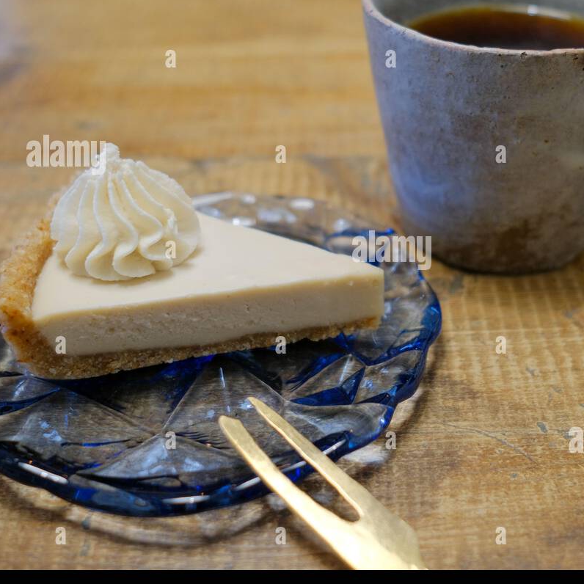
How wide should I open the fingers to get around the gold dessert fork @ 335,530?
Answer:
1.6 centimeters
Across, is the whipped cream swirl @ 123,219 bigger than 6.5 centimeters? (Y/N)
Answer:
N
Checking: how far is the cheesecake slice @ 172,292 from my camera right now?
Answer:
37.7 centimeters
